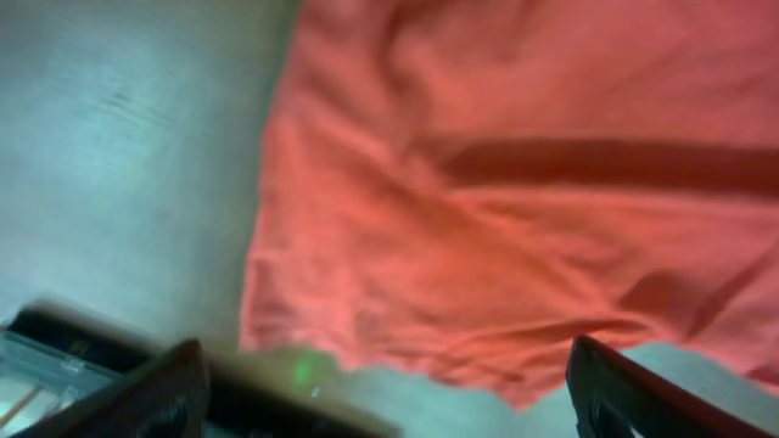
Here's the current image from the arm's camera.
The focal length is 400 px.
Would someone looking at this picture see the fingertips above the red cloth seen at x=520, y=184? No.
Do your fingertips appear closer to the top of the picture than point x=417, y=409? Yes.
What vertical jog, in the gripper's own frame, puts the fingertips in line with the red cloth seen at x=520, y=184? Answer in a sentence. The gripper's vertical error to the red cloth seen at x=520, y=184, expressed in its own frame, is 1.2 centimeters up.
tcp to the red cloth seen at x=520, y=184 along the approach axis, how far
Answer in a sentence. Counting only the direction the gripper points, the red cloth seen at x=520, y=184 is ahead of the jaw tips by 8.8 centimeters.
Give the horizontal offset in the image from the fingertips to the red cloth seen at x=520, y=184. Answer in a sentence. In the left-right direction, the red cloth seen at x=520, y=184 is displaced from the claw by 5.6 centimeters right.
